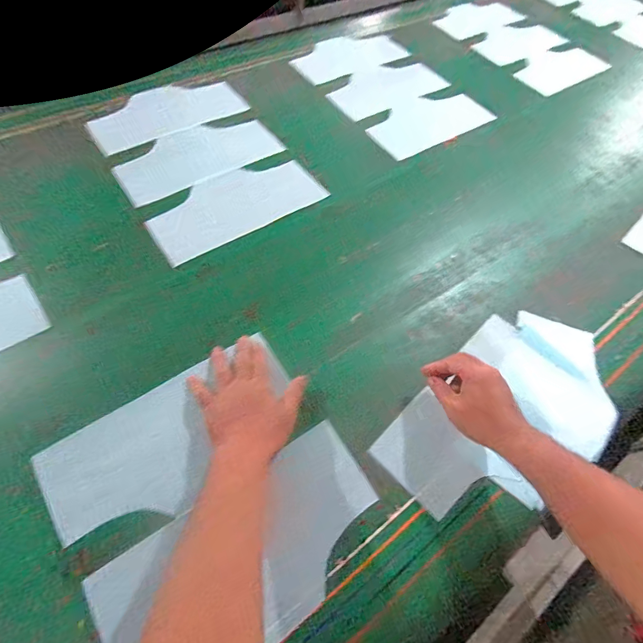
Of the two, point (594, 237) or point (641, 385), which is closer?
point (641, 385)

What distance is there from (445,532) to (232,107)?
94.6 centimetres

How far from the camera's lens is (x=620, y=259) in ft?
2.541

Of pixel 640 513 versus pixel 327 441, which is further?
pixel 327 441

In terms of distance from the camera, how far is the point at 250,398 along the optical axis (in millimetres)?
501

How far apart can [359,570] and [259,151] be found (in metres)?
0.776

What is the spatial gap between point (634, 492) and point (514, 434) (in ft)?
0.371

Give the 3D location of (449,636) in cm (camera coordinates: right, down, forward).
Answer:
(14.7, 36.1, 44.3)

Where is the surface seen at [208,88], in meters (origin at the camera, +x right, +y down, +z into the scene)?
(-0.269, -0.556, 0.920)

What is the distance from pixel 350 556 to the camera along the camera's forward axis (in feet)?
1.533

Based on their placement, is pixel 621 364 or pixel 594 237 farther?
pixel 594 237

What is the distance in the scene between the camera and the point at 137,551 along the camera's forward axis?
46.8 cm

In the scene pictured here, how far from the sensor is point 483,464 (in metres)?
0.532

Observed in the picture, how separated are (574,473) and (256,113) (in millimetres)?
922

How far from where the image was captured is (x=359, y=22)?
1340mm

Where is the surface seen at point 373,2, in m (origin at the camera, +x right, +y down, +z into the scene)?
(0.185, -1.124, 1.363)

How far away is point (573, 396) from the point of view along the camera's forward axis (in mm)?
592

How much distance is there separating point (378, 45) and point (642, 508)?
1168 millimetres

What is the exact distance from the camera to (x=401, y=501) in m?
0.498

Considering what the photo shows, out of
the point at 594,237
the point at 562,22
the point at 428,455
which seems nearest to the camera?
the point at 428,455

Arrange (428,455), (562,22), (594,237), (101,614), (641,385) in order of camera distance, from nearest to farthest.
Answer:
(101,614), (428,455), (641,385), (594,237), (562,22)

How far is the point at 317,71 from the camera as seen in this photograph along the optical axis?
0.998m

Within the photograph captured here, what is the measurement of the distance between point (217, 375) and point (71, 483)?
22.0 cm
